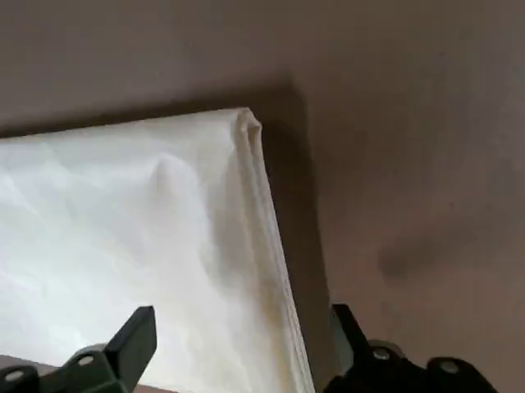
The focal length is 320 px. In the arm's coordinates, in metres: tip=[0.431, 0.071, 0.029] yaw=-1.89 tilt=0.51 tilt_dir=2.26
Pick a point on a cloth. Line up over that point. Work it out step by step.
Cloth: at (128, 216)
Spot straight below the gripper: (253, 291)
Gap right in the image ≈ -0.072 m
Gap up in the image ≈ 0.031 m
Image right, in the arm's axes = (cos(yaw), sin(yaw)) = (cos(-1.89), sin(-1.89)) = (-0.314, -0.949)
Image up, in the arm's axes = (-sin(yaw), cos(yaw)) = (0.949, -0.314)
Move = gap right · image right + gap up · image up = -0.072 · (-0.314, -0.949) + 0.031 · (0.949, -0.314) = (0.052, 0.059) m
New position = tip + move = (0.431, 0.071) + (0.052, 0.059) = (0.483, 0.130) m
Length of the move = √(0.052² + 0.059²) = 0.079 m
Lined up before the move (within 0.02 m)? 0.079 ≥ 0.02, so no
